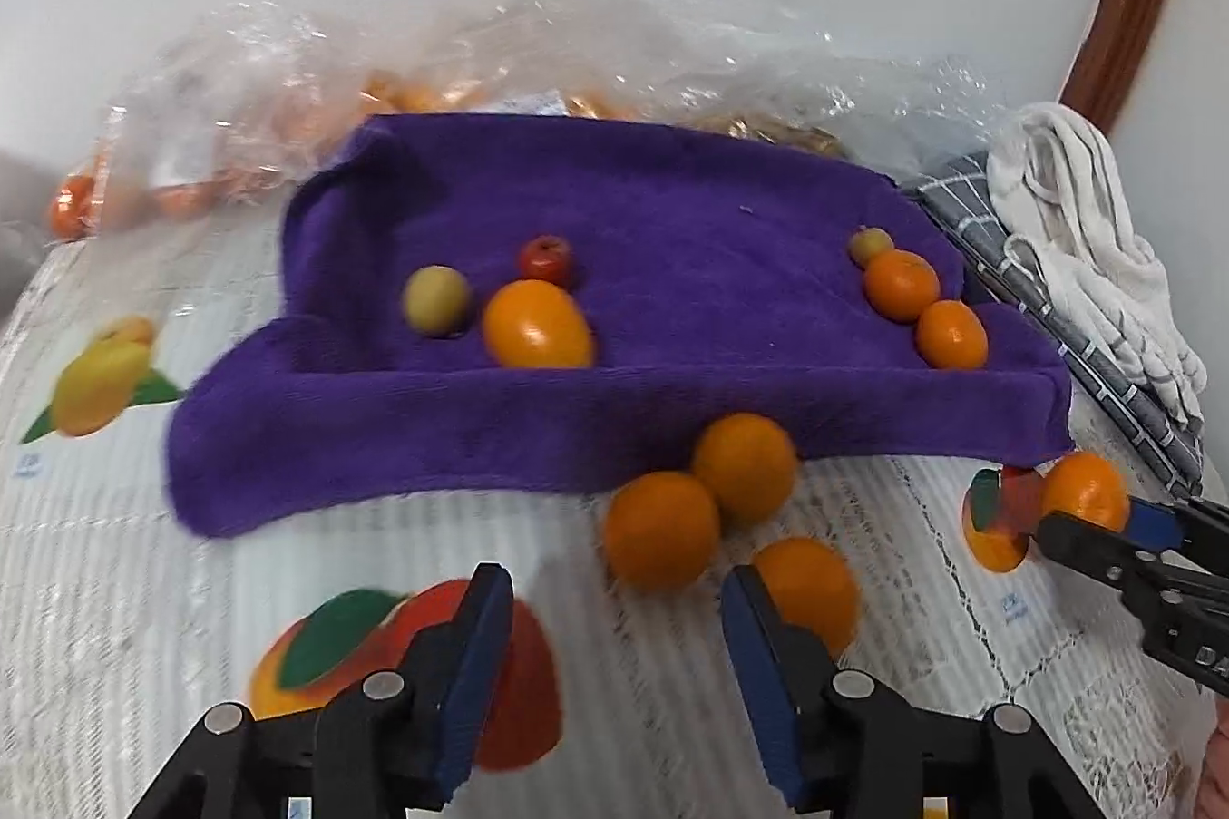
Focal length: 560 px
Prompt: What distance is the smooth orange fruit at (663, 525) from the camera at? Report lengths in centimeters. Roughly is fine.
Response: 14 cm.

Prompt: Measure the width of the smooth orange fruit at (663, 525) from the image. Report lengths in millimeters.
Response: 32 mm.

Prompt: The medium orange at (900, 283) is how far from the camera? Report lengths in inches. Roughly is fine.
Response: 10 in.

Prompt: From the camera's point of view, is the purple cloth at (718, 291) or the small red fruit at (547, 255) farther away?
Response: The purple cloth.

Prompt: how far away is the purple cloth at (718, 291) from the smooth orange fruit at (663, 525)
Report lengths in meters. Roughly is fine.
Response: 0.14 m.

